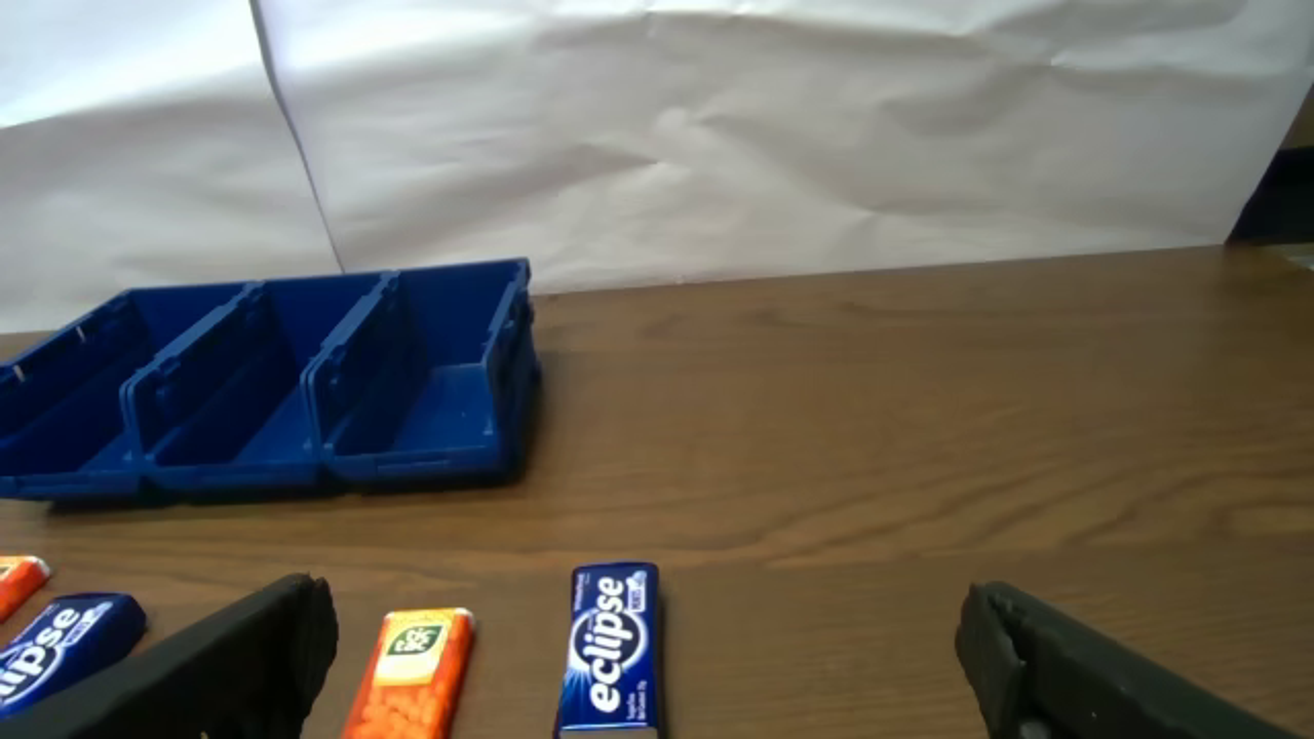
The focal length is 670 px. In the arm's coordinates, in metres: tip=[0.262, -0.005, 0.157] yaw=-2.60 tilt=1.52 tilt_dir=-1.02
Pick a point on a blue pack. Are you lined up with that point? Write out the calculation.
Blue pack: pixel (608, 707)
Spot straight below the gripper: below the picture
Offset right in the picture: about -0.031 m
Offset up in the picture: about 0.077 m
Picture right, in the arm's axes = (cos(yaw), sin(yaw)) = (cos(-2.60), sin(-2.60)) = (-0.857, -0.516)
Picture up, in the arm's axes = (-sin(yaw), cos(yaw)) = (0.516, -0.857)
Move = offset right * picture right + offset up * picture up = -0.031 * (-0.857, -0.516) + 0.077 * (0.516, -0.857) = (0.066, -0.050) m
Target = tip + move = (0.262, -0.005) + (0.066, -0.050) = (0.328, -0.055) m
Length of the move = sqrt(0.066^2 + (-0.050)^2) = 0.083 m
Lined up (within 0.02 m)? 0.083 >= 0.02, so no
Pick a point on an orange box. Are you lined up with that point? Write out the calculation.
Orange box: pixel (403, 707)
Spot straight below the gripper: below the picture
Offset right in the picture: about -0.110 m
Offset up in the picture: about 0.081 m
Picture right, in the arm's axes = (cos(yaw), sin(yaw)) = (cos(-2.60), sin(-2.60)) = (-0.857, -0.516)
Picture up, in the arm's axes = (-sin(yaw), cos(yaw)) = (0.516, -0.857)
Move = offset right * picture right + offset up * picture up = -0.110 * (-0.857, -0.516) + 0.081 * (0.516, -0.857) = (0.136, -0.013) m
Target = tip + move = (0.262, -0.005) + (0.136, -0.013) = (0.398, -0.018) m
Length of the move = sqrt(0.136^2 + (-0.013)^2) = 0.137 m
Lined up (within 0.02 m)? 0.137 >= 0.02, so no
